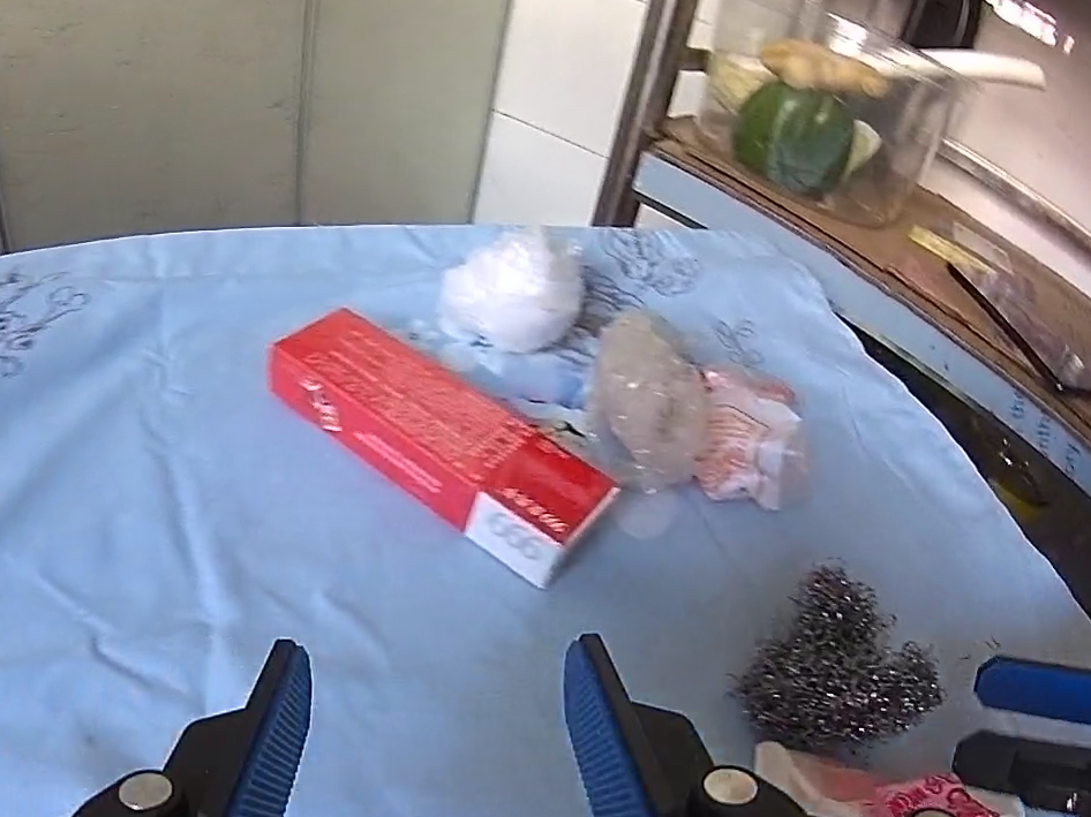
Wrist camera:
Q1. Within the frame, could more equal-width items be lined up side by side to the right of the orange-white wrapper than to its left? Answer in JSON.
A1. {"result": "no"}

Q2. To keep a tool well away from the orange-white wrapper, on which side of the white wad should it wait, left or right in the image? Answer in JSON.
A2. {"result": "left"}

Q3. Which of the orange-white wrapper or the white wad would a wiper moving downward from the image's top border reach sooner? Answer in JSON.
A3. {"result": "the white wad"}

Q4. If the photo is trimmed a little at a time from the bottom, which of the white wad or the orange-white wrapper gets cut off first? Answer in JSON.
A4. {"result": "the orange-white wrapper"}

